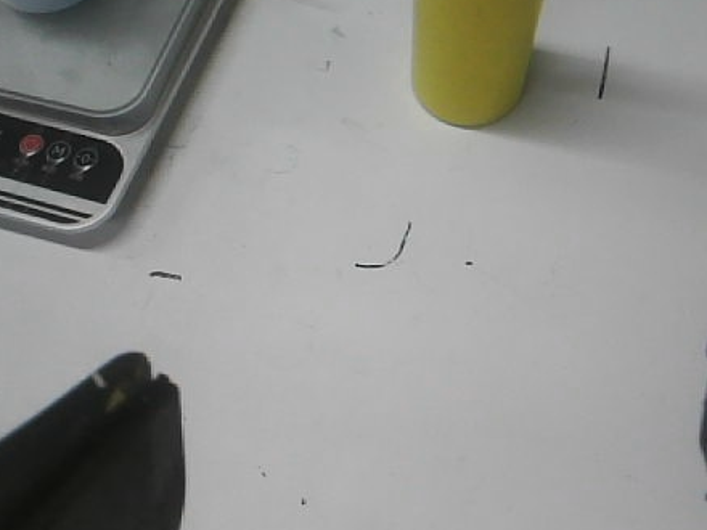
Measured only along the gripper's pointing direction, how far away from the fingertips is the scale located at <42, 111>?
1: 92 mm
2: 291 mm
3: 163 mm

2

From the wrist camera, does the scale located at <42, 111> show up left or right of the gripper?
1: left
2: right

1

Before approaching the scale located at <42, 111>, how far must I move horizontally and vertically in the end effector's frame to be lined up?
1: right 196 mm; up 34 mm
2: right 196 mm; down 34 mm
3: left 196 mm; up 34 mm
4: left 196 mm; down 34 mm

4

